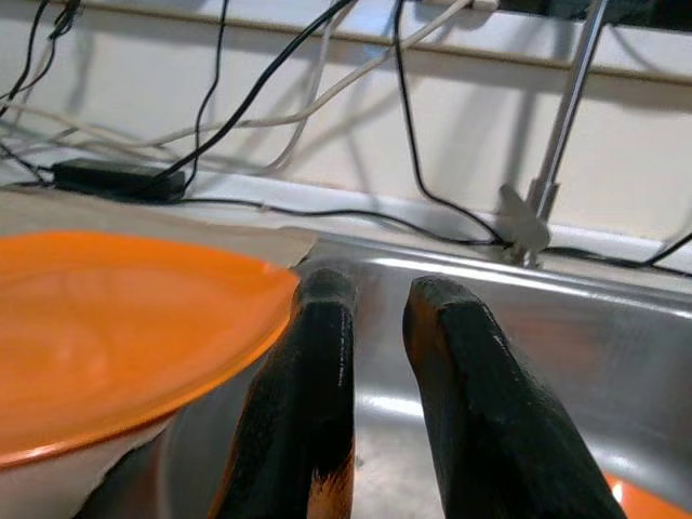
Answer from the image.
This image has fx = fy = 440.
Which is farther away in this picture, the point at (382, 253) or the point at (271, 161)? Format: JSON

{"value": "point at (271, 161)"}

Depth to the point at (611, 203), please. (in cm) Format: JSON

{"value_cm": 49.5}

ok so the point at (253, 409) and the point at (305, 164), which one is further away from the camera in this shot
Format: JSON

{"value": "point at (305, 164)"}

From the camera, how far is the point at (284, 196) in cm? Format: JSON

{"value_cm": 52.9}

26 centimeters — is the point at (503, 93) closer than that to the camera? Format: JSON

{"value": false}

